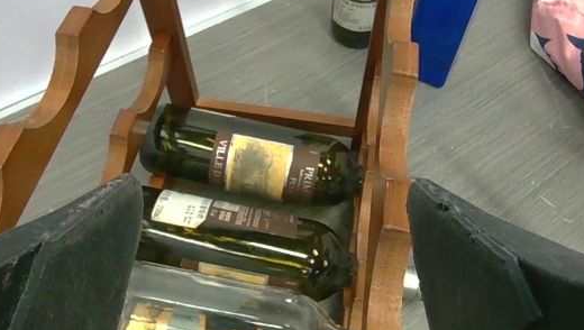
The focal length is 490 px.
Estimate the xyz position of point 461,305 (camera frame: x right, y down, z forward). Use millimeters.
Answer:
(37, 30, 108)

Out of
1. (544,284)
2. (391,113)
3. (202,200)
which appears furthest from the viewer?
(202,200)

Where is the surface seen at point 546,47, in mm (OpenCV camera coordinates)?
(323, -149, 611)

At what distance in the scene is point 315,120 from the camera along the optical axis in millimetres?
523

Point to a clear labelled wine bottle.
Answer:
(231, 328)

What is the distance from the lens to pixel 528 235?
100 millimetres

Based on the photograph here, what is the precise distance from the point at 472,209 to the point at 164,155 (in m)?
0.389

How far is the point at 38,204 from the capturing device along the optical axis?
517 millimetres

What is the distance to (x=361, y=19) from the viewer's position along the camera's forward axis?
588mm

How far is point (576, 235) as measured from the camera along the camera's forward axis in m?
0.503

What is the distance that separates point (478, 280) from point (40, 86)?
637mm

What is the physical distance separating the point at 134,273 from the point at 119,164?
8.7cm

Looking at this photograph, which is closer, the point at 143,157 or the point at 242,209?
the point at 242,209

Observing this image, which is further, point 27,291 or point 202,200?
point 202,200

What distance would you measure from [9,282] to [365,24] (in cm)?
56.9

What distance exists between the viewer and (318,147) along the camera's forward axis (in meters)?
0.471

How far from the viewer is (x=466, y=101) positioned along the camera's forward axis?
0.592 m

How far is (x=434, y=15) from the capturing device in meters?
0.521
